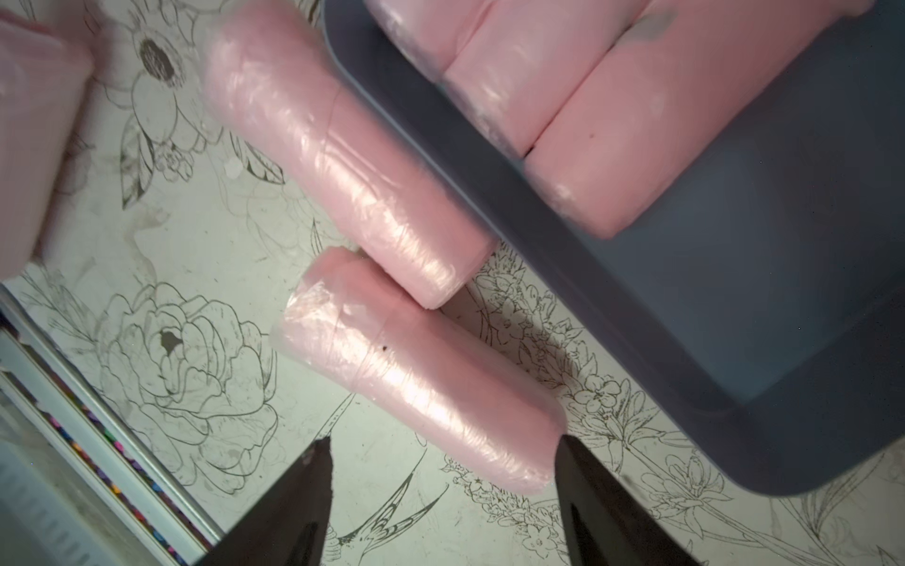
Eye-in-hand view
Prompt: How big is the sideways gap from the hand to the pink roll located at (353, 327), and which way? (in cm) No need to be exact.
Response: 4cm left, approximately.

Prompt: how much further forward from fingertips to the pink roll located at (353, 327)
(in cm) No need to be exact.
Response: Around 5cm to go.

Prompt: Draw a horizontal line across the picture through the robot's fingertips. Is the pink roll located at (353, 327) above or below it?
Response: In the picture, the pink roll located at (353, 327) is above the robot's fingertips.

